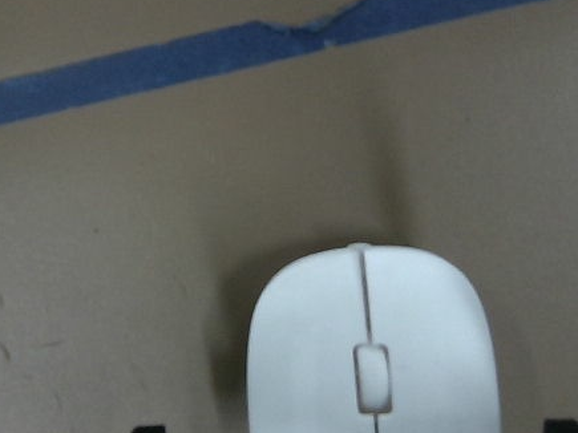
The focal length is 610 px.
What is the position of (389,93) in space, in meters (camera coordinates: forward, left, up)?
(0.145, -0.024, 0.029)

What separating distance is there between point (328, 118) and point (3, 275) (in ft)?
0.296

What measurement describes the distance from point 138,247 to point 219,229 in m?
0.021

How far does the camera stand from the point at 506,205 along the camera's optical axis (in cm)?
15.0

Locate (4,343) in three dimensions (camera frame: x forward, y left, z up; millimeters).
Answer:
(161, 73, -33)

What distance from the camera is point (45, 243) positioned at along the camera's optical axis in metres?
0.155

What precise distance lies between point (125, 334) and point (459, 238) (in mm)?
88

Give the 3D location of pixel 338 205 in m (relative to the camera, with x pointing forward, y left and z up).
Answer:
(0.151, -0.012, 0.003)

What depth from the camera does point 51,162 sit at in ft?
0.493

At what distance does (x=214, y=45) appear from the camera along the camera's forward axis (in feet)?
0.472

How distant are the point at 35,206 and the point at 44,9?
0.047 meters

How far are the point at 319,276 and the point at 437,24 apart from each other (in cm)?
6.5

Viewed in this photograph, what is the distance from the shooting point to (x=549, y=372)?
15.9 centimetres

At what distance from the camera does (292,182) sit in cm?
15.0

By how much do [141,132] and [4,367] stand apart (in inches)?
2.83

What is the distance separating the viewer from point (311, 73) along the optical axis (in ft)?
0.474

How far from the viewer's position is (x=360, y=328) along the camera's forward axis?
0.137 meters

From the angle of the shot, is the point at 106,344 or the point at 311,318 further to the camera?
the point at 106,344

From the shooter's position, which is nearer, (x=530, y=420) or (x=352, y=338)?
(x=352, y=338)

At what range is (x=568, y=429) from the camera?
0.446 feet

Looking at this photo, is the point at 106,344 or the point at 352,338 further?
the point at 106,344
